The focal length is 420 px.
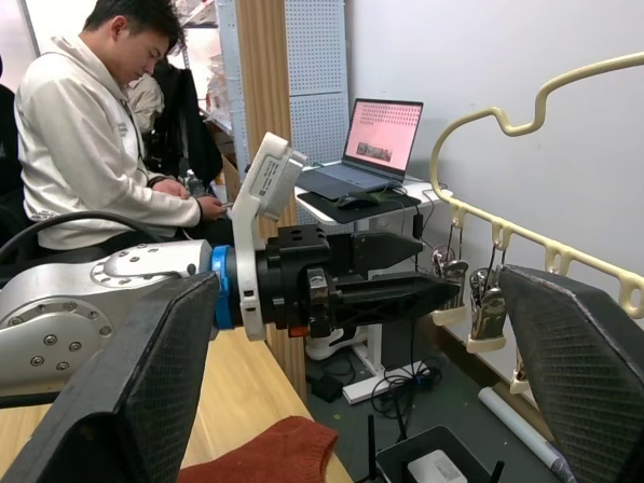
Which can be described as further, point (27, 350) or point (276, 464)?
point (276, 464)

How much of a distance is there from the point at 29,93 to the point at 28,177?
0.189m

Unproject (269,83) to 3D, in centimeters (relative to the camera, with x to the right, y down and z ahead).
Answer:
(-5.7, -17.0, 45.1)

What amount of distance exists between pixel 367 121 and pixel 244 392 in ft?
3.726

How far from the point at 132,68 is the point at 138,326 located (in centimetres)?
120.6

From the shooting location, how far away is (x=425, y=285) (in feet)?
0.836

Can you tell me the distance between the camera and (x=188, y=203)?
1109 mm

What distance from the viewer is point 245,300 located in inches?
9.45

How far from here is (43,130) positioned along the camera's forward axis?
3.023ft

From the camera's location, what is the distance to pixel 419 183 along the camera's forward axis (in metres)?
1.257

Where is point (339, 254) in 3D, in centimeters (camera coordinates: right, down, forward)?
(1.2, 0.9, 29.8)

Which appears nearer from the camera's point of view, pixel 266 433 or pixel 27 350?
pixel 27 350

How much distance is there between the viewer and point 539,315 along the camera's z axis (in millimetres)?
88

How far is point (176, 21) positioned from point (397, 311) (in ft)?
3.677

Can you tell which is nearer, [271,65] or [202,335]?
[202,335]

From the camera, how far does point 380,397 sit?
1.220 meters

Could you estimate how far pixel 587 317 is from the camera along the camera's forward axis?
0.072 m

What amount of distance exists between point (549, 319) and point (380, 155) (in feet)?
4.294

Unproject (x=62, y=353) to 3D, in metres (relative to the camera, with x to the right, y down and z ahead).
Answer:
(-0.128, 0.055, 0.208)

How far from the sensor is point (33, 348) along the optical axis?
0.204 metres

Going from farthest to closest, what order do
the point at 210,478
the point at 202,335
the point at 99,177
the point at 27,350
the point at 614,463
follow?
the point at 99,177, the point at 210,478, the point at 27,350, the point at 202,335, the point at 614,463

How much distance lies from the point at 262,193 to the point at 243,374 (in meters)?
0.319

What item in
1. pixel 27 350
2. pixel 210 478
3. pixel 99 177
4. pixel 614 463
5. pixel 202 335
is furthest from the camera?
pixel 99 177
